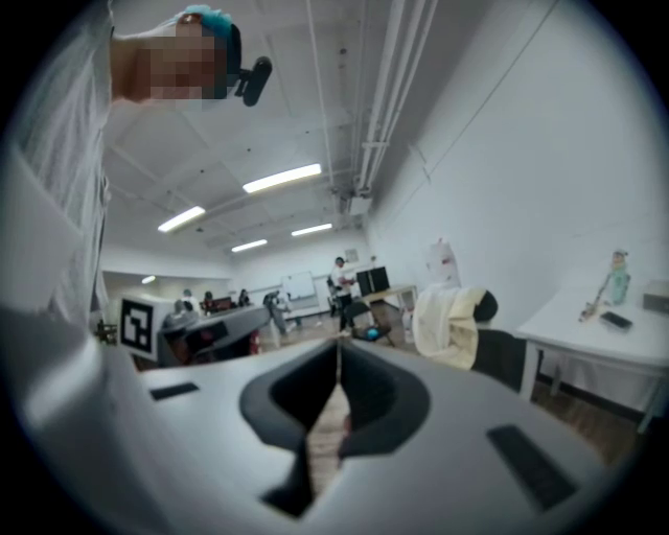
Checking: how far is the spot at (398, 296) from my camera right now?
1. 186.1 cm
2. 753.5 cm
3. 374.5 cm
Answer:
3
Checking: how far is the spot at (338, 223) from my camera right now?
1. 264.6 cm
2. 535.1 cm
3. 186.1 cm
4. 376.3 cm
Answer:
2
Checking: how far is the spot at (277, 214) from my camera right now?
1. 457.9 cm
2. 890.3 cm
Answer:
1
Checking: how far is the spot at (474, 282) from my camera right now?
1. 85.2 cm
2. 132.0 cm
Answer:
2
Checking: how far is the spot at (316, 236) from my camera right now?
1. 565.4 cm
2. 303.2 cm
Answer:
1
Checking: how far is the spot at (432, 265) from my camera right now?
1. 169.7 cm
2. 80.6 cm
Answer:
1
